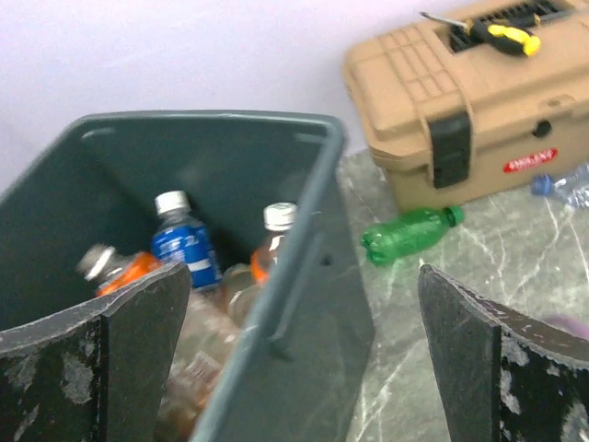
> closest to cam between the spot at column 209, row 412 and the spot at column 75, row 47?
the spot at column 209, row 412
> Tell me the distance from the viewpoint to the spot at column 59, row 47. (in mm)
572 millimeters
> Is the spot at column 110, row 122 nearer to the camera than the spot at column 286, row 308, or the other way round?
the spot at column 286, row 308
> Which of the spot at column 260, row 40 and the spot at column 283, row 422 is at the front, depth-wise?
the spot at column 283, row 422
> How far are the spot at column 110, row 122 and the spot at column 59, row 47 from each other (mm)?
254 millimeters
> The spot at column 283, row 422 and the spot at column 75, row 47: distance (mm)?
571 millimeters
